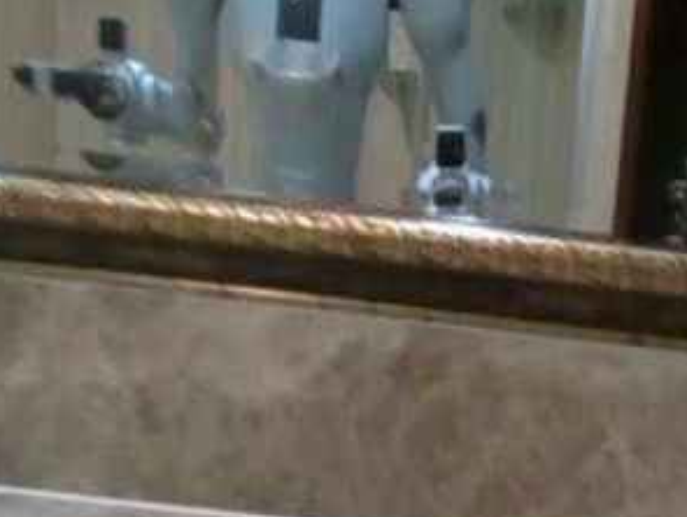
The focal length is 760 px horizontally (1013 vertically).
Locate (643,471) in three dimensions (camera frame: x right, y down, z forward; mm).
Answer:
(216, 114, 518)

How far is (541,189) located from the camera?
278.7 centimetres

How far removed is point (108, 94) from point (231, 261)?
72.6cm

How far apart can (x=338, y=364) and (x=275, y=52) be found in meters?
0.82

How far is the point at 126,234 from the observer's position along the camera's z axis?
56.3cm

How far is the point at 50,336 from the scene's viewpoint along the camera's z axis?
581mm

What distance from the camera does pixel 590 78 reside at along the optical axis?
194.8 centimetres

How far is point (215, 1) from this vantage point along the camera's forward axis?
143.2 cm

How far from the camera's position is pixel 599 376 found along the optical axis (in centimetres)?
52.2

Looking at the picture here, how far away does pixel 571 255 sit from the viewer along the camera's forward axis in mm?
509

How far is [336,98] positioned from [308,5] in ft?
0.39

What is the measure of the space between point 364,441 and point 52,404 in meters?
0.23

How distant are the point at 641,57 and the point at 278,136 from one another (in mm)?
771

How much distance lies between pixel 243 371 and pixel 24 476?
0.18 m

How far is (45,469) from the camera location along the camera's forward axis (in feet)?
1.92

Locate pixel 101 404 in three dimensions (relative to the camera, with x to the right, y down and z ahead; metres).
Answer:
(-0.176, 0.082, 0.577)

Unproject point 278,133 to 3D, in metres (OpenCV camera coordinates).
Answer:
(-0.105, -0.152, 1.320)

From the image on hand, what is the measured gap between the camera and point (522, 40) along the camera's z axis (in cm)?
280.2
